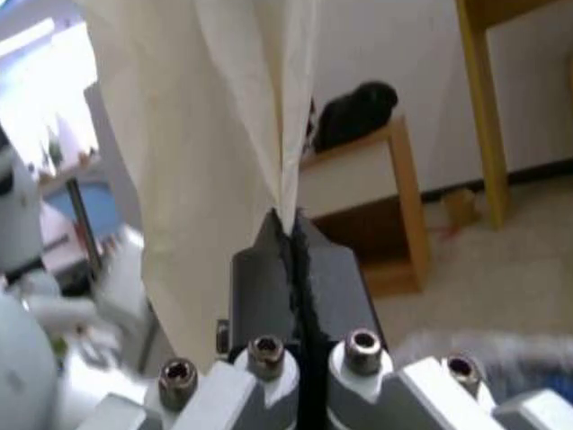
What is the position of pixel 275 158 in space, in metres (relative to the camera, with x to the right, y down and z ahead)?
(-0.004, -0.013, 0.137)

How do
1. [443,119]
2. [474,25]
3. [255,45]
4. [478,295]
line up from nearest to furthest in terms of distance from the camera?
[255,45] → [478,295] → [474,25] → [443,119]

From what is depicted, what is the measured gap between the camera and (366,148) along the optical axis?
1.530 m

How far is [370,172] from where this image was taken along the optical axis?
154.3 centimetres

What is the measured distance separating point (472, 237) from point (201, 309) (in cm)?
183.8

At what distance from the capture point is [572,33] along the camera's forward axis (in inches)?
77.98

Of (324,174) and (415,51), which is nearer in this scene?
(324,174)

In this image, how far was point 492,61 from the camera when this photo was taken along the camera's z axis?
7.007 ft

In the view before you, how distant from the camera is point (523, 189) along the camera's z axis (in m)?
2.106

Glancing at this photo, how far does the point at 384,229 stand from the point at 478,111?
504 mm

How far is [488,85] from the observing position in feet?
6.361

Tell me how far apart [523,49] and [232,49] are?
2.262 m

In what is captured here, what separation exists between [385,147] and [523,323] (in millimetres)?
565

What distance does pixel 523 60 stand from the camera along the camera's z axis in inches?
81.83

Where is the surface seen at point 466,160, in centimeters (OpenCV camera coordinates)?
(84.3, -19.0, 216.4)

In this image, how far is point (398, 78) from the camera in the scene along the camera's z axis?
2240 mm

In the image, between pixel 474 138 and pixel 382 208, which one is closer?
pixel 382 208
